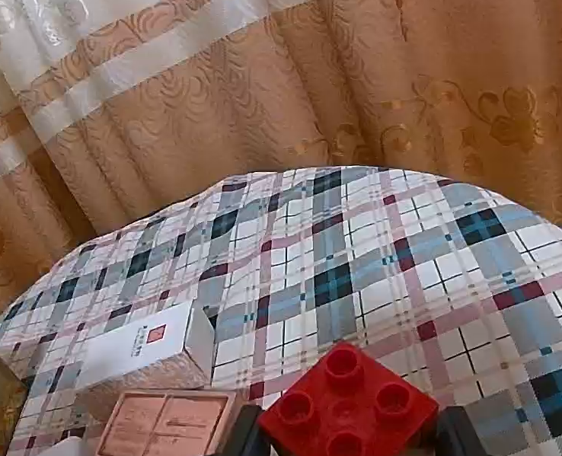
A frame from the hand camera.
- How big is the depth gap between point column 154, row 295 and point column 89, row 400?
- 9.4 centimetres behind.
- How big is the depth gap between point column 492, row 245 and the red brick at column 349, row 437?
- 11.2 centimetres behind.
- How big is the depth gap between point column 388, row 214 and point column 394, row 429?
- 17.0 centimetres behind.
- How big is the depth gap between point column 34, row 287 and point column 96, row 345?
- 18.1 centimetres behind.
